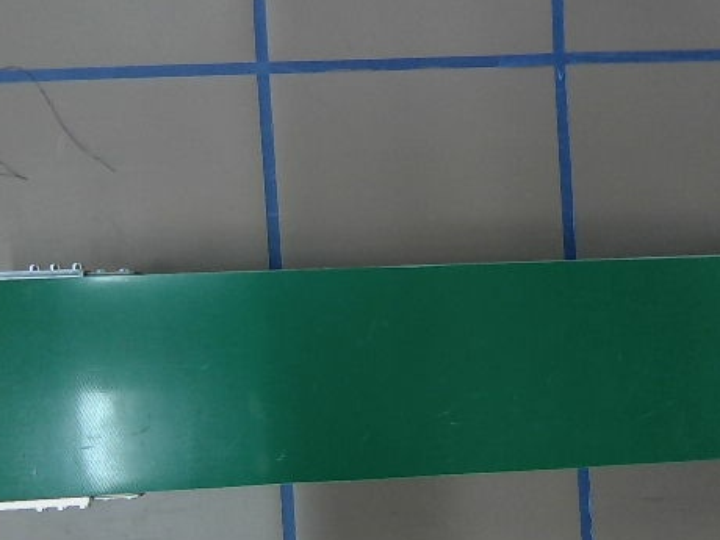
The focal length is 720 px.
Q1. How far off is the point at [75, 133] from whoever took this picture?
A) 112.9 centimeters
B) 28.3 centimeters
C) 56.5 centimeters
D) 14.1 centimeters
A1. C) 56.5 centimeters

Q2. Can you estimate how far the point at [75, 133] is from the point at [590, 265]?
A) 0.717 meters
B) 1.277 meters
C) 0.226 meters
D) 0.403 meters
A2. D) 0.403 meters

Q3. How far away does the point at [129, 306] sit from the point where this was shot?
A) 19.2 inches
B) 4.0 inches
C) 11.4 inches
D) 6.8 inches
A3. A) 19.2 inches

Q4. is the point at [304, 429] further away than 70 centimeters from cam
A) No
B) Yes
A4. A) No

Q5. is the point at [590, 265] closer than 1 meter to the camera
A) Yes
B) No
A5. A) Yes

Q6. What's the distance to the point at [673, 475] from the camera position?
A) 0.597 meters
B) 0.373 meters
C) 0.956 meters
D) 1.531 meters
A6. A) 0.597 meters

